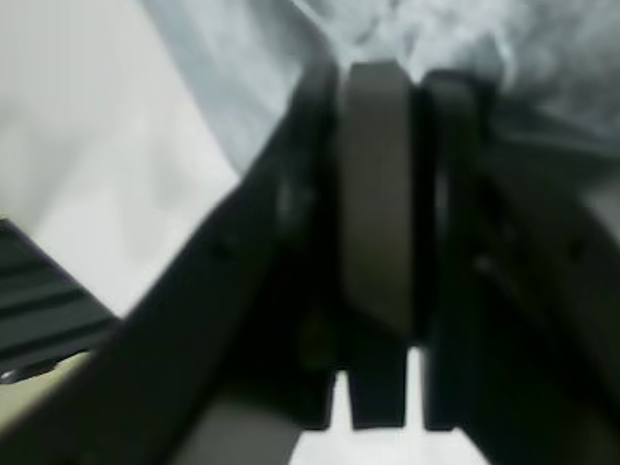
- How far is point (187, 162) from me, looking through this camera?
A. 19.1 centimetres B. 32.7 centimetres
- B. 32.7 centimetres
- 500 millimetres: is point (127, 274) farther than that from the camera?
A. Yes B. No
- B. No
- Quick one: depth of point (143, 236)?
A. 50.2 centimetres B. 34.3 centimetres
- B. 34.3 centimetres
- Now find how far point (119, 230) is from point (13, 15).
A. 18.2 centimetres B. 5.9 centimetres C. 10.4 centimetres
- C. 10.4 centimetres
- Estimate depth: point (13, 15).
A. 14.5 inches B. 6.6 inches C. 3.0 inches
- A. 14.5 inches
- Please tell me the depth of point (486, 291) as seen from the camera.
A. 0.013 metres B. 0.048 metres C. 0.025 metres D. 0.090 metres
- D. 0.090 metres
